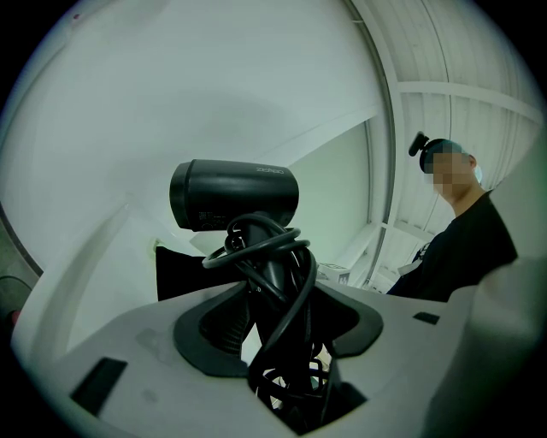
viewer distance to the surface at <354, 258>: 1.6 m
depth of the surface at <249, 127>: 0.4 m
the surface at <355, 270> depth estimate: 2.4 m
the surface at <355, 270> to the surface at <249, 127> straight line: 3.1 m
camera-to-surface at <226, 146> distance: 0.4 m
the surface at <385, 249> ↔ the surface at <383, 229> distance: 0.5 m
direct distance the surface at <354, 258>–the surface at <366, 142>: 1.5 m
